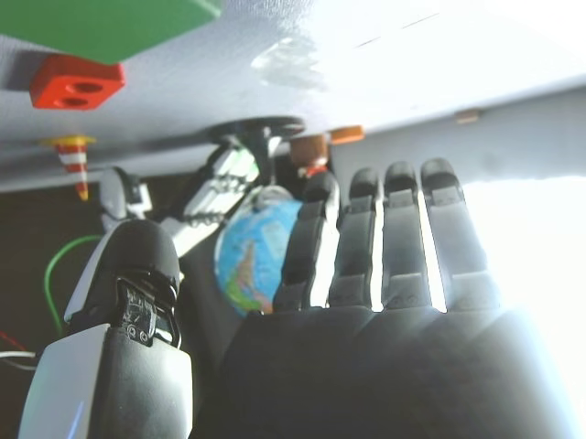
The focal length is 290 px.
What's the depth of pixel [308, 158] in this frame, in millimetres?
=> 444 millimetres
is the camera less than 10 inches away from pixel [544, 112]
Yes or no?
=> no
